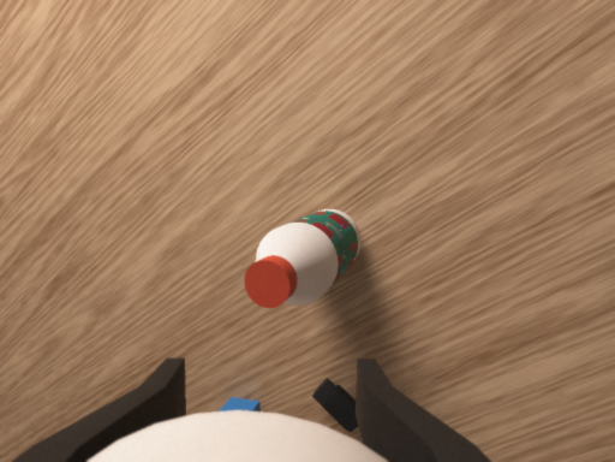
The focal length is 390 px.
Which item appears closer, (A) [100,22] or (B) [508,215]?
(B) [508,215]

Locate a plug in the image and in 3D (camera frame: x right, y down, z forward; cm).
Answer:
(338, 403), at (2.9, 16.5, 37.4)

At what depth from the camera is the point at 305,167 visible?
36.6 cm

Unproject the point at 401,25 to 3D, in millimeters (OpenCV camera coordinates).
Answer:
(77, -168, 319)

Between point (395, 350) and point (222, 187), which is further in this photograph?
point (222, 187)

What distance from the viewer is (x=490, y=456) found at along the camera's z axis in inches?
13.95

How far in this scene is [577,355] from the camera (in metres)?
0.318

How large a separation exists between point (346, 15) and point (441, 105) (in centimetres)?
11.2

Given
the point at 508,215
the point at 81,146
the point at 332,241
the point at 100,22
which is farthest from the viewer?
the point at 81,146

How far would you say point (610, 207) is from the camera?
0.294 meters

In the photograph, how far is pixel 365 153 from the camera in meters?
0.346

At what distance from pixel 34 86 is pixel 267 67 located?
0.298m

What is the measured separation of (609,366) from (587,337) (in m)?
0.028

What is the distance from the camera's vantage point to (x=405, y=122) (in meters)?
0.331

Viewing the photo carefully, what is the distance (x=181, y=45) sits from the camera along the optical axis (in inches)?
15.19

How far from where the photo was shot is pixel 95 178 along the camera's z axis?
44.9cm

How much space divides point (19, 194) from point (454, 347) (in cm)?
53.6

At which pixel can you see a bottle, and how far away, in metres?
(303, 259), 0.251 metres

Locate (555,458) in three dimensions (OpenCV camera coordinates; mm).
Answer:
(214, 196, 336)
